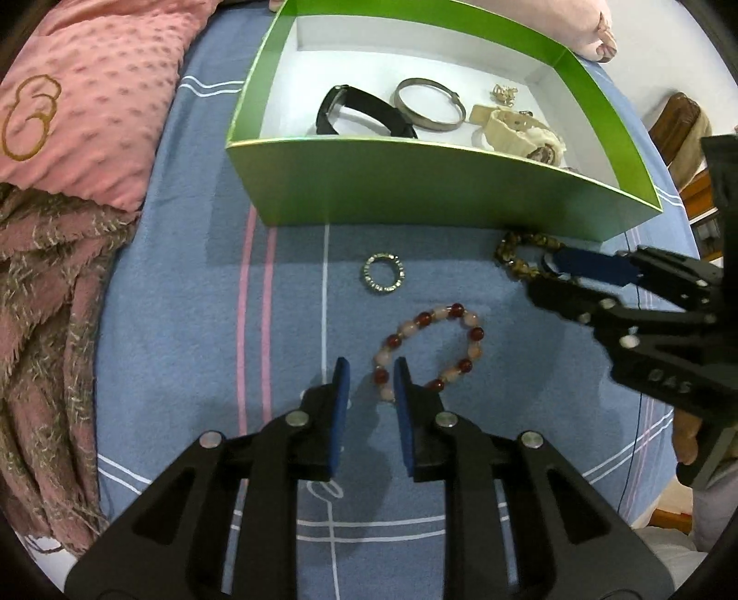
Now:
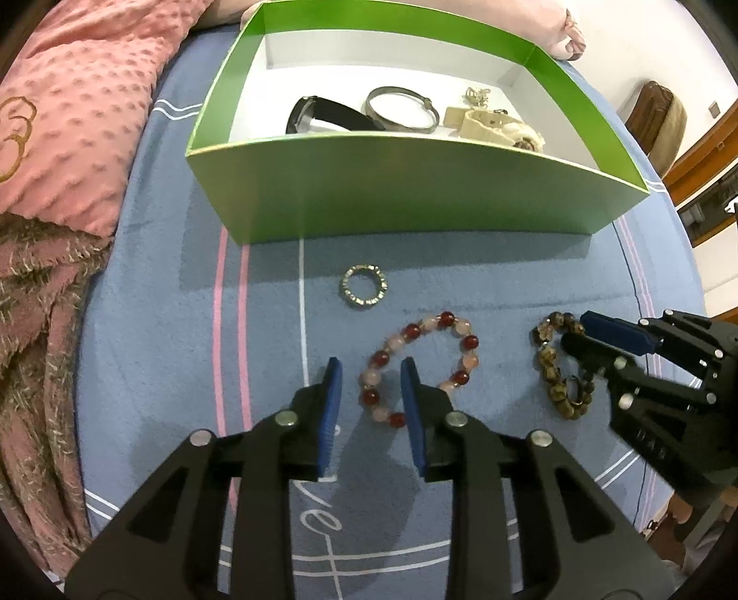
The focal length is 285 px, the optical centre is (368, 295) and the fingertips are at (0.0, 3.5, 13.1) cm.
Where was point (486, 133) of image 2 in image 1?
[510, 135]
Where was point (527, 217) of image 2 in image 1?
[540, 221]
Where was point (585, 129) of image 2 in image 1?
[606, 136]
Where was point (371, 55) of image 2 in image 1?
[401, 43]
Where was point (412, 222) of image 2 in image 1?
[432, 220]
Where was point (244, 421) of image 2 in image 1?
[263, 393]
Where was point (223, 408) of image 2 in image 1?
[244, 380]
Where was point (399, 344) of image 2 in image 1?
[411, 330]
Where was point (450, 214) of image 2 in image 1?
[467, 217]
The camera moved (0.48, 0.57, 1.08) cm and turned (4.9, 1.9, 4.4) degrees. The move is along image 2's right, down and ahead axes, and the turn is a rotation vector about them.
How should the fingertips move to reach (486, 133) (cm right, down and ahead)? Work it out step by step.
Match in image 1: (510, 135)
Lens distortion: too large to triangulate
Estimated depth: about 15.7 cm
Right of the camera: about 7.9 cm
Down from the camera: about -10.9 cm
From the fingertips = (right, down, depth) - fingertips = (7.9, -10.9, 15.7) - (0.0, 3.5, 13.1) = (7.9, -14.4, 2.6) cm
Would the fingertips close on that exact spot? no
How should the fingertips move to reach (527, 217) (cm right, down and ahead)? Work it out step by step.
Match in image 1: (540, 221)
Lens distortion: too large to triangulate
Estimated depth: about 15.0 cm
Right of the camera: about 9.8 cm
Down from the camera: about -4.8 cm
From the fingertips = (right, down, depth) - fingertips = (9.8, -4.8, 15.0) - (0.0, 3.5, 13.1) = (9.8, -8.3, 1.9) cm
Would the fingertips close on that exact spot? no
